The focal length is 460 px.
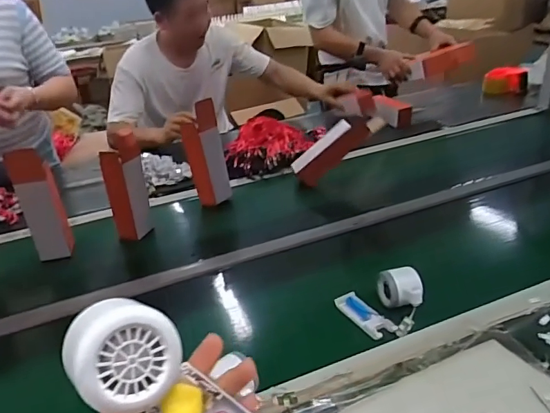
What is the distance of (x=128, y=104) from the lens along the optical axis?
154.9 centimetres

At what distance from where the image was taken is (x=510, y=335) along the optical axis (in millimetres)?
661

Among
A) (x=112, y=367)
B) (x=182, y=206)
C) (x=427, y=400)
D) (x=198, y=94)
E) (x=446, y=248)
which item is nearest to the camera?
(x=112, y=367)

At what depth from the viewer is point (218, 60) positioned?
1.685 meters

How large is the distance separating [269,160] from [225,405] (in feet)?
3.293

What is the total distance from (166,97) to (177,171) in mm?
501

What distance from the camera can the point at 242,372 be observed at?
297 mm

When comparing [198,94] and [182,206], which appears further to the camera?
[198,94]

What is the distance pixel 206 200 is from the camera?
3.552ft

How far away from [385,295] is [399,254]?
1.314 meters

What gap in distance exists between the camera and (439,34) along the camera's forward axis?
1.797 meters

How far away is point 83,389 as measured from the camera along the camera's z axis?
0.747 feet

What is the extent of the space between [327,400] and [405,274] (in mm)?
241

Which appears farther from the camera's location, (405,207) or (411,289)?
(405,207)

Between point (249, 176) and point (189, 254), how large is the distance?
0.266 meters

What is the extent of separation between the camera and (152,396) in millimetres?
244

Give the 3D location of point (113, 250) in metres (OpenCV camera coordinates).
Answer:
(-0.388, 0.106, 1.074)

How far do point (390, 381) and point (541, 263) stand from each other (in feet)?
3.239

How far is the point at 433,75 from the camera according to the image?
189.8 centimetres

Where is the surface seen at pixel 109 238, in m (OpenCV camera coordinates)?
(-0.397, 0.076, 1.072)

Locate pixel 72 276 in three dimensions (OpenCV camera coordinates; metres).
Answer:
(-0.470, 0.162, 1.035)

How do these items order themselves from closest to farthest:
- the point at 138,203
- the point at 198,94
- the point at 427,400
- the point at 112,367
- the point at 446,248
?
the point at 112,367 < the point at 427,400 < the point at 138,203 < the point at 198,94 < the point at 446,248

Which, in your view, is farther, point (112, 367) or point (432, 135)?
point (432, 135)
